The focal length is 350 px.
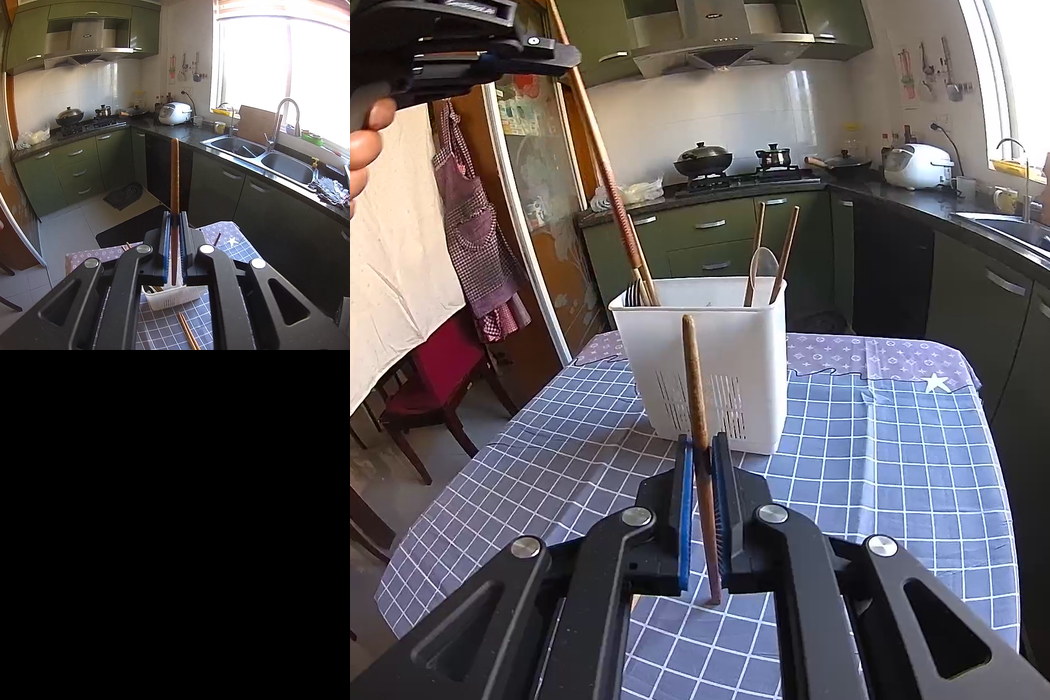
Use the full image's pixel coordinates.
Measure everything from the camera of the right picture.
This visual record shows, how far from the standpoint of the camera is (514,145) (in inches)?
42.12

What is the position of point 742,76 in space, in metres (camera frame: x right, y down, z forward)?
(0.268, -1.693, 1.696)

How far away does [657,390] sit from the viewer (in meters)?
0.328

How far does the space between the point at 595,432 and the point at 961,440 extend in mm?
407

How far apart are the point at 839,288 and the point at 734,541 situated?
6.258 ft

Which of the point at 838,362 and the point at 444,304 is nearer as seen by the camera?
the point at 838,362

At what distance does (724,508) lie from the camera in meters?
0.083

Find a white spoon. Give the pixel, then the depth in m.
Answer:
[760,266], 0.285 m

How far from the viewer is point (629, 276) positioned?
1.816 metres

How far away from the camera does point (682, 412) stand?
0.333 metres

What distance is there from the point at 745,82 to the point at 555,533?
93.03 inches

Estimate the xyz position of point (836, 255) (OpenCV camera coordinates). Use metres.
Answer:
(0.716, -0.505, 1.727)

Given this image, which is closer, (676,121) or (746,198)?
(746,198)

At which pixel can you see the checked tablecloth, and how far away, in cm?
[872, 443], 30.7 cm

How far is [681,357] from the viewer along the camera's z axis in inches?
11.45

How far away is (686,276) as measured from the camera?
1.831 metres

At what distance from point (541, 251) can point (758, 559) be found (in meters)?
1.443

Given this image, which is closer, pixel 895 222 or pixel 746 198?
pixel 895 222

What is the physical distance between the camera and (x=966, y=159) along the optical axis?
1061 mm
